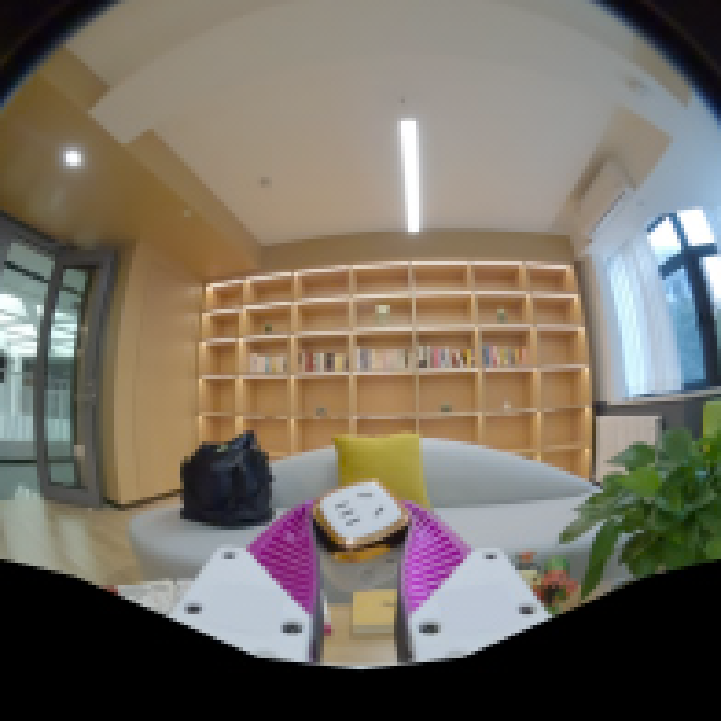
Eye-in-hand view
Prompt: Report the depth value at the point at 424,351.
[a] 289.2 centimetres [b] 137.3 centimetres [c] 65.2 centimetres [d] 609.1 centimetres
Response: [a] 289.2 centimetres

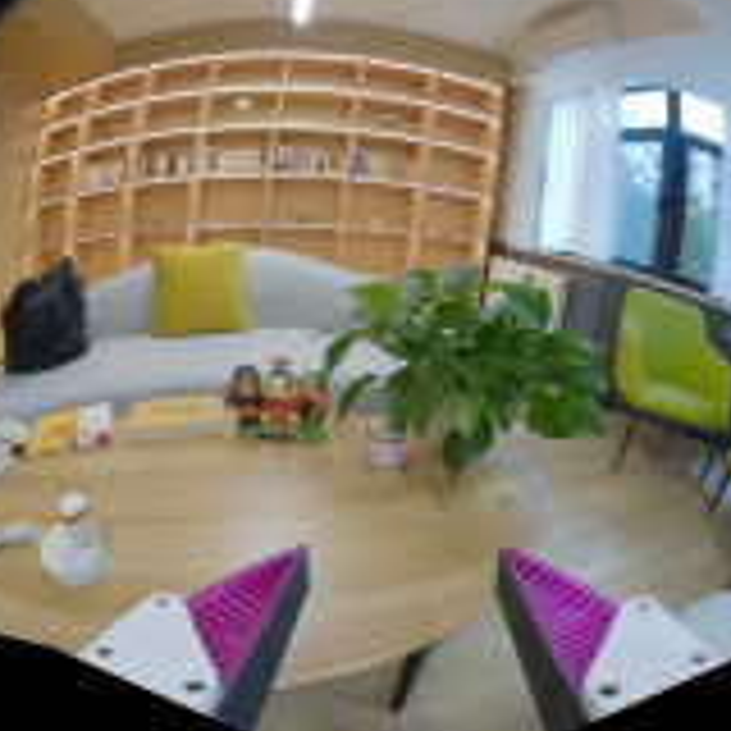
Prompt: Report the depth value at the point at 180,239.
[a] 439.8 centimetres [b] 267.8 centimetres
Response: [b] 267.8 centimetres

